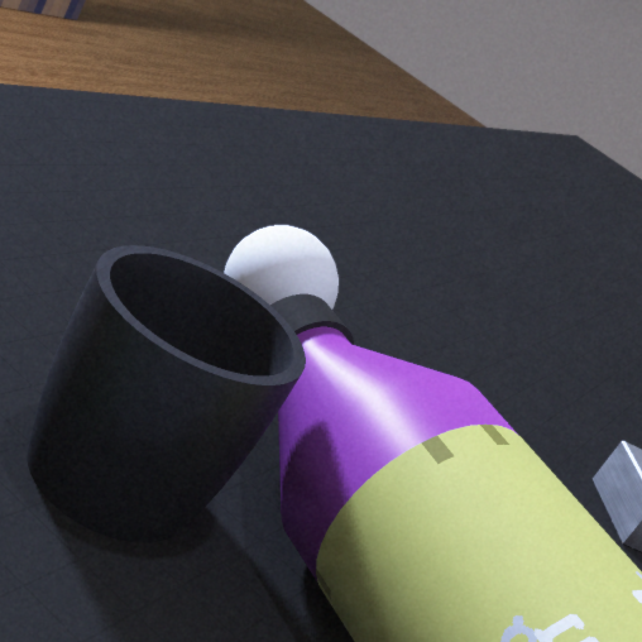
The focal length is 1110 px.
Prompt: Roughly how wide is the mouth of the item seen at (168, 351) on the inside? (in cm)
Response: 4.7

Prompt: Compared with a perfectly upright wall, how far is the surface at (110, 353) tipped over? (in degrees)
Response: 1

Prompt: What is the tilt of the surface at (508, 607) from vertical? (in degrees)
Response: 38

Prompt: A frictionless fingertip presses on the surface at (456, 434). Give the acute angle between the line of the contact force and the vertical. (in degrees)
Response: 23

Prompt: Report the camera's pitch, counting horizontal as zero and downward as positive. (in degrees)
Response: 22

